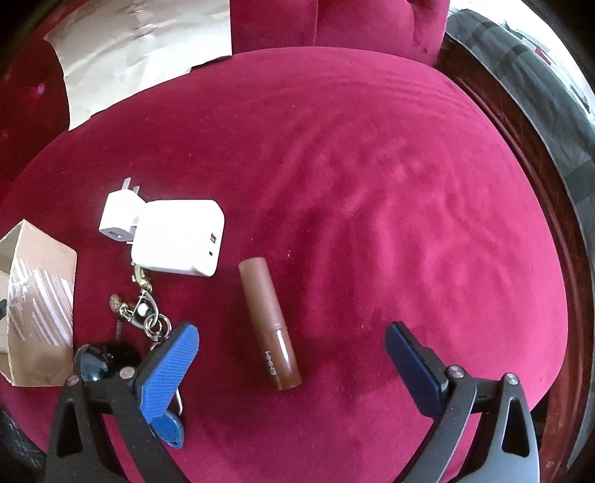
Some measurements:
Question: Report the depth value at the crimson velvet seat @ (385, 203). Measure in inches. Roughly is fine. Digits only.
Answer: 6

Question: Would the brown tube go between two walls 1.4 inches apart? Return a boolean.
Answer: true

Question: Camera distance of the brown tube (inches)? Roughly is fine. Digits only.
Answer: 4

